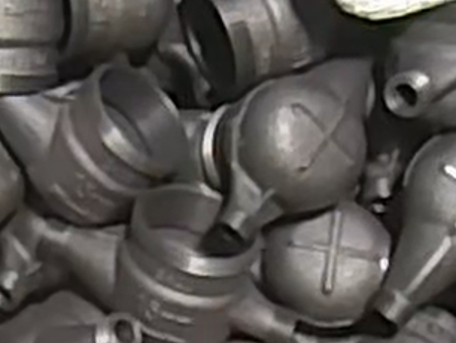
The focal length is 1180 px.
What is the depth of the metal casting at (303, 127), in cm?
71.9
